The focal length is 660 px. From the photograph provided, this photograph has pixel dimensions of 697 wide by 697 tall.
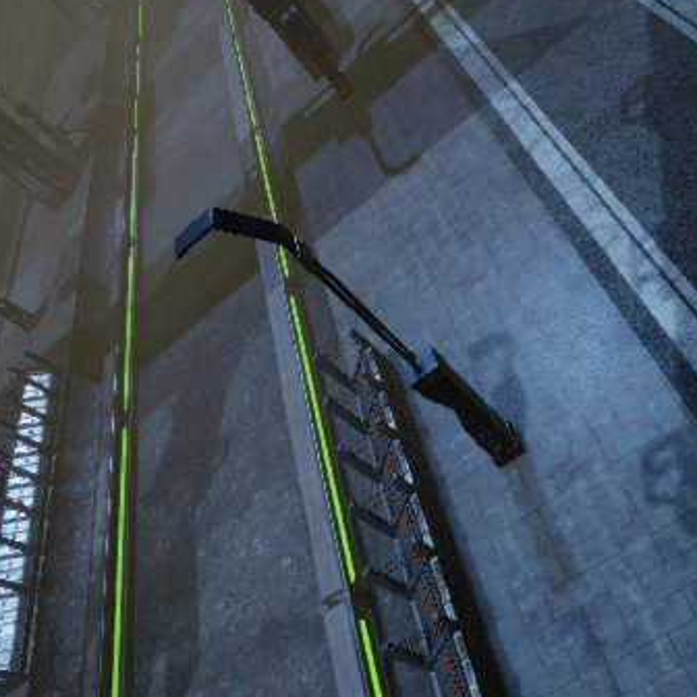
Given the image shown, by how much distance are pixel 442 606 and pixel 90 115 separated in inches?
1503

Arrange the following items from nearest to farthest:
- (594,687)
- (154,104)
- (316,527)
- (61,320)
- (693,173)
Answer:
(594,687) → (693,173) → (316,527) → (61,320) → (154,104)

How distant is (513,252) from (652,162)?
283 centimetres

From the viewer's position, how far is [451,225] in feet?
47.9

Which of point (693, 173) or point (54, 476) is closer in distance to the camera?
point (693, 173)

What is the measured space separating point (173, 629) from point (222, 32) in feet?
91.8

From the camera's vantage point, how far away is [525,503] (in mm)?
9475

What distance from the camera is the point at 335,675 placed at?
1038cm

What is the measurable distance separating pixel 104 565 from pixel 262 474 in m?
4.63

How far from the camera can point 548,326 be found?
11.2 metres

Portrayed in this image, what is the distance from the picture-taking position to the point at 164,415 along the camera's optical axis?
66.8 ft

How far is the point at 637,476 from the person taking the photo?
854 cm

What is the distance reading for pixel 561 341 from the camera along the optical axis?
10.8 meters

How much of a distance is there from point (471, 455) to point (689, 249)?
15.5ft

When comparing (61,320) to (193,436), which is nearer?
(193,436)

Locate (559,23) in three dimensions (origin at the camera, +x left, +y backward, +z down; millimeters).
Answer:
(-4924, -16182, -7213)

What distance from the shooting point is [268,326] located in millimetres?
19357

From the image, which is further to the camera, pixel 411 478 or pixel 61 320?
pixel 61 320

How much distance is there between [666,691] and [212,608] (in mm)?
10286

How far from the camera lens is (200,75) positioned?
35832mm

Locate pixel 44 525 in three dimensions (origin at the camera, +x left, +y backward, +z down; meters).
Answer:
(8.06, -18.83, 4.95)

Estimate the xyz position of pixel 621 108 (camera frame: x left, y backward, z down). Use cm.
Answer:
(-530, -1313, -449)

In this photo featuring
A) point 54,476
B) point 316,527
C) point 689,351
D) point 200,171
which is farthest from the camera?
point 200,171
